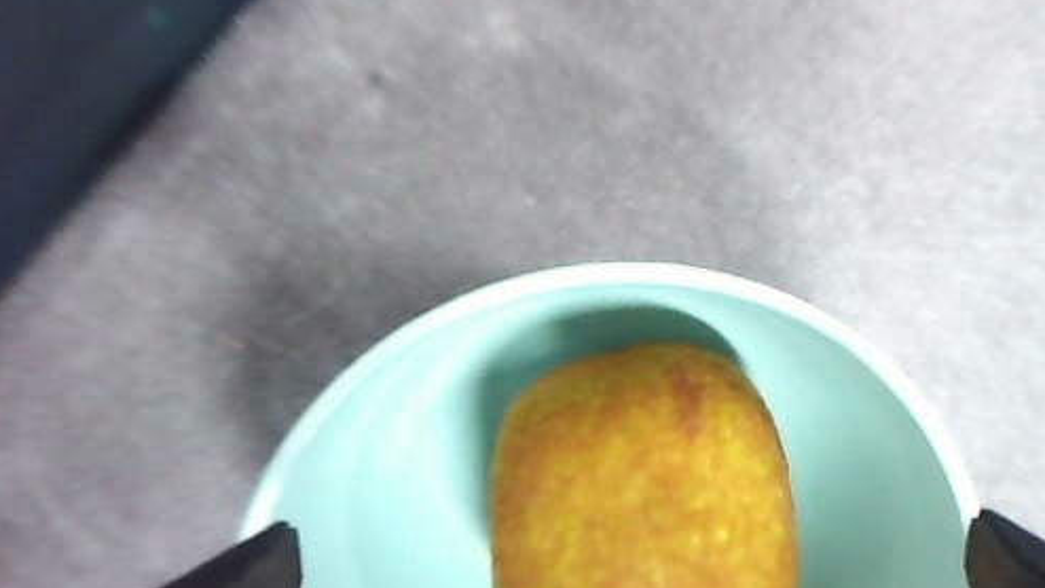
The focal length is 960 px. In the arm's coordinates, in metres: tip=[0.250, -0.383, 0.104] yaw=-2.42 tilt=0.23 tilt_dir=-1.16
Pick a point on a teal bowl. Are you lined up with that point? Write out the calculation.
Teal bowl: pixel (392, 504)
Spot straight below the gripper: (628, 459)
Gap right in the image: about -0.045 m
Gap up in the image: about -0.016 m
Image right, in the arm's axes = (cos(yaw), sin(yaw)) = (cos(-2.42), sin(-2.42)) = (-0.751, -0.661)
Image up, in the arm's axes = (-sin(yaw), cos(yaw)) = (0.661, -0.751)
Move = gap right * image right + gap up * image up = -0.045 * (-0.751, -0.661) + (-0.016) * (0.661, -0.751) = (0.023, 0.042) m
Goal = tip + move = (0.250, -0.383) + (0.023, 0.042) = (0.273, -0.341) m
Length of the move = sqrt(0.023^2 + 0.042^2) = 0.048 m
Lined up (within 0.02 m)? 0.048 >= 0.02, so no
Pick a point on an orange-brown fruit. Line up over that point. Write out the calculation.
Orange-brown fruit: pixel (644, 529)
Spot straight below the gripper: (628, 459)
Gap right in the image: about 0.003 m
Gap up in the image: about -0.012 m
Image right, in the arm's axes = (cos(yaw), sin(yaw)) = (cos(-2.42), sin(-2.42)) = (-0.751, -0.661)
Image up, in the arm's axes = (-sin(yaw), cos(yaw)) = (0.661, -0.751)
Move = gap right * image right + gap up * image up = 0.003 * (-0.751, -0.661) + (-0.012) * (0.661, -0.751) = (-0.010, 0.007) m
Goal = tip + move = (0.250, -0.383) + (-0.010, 0.007) = (0.240, -0.376) m
Length of the move = sqrt((-0.010)^2 + 0.007^2) = 0.012 m
Lined up before the move (within 0.02 m)? 0.012 < 0.02, so yes
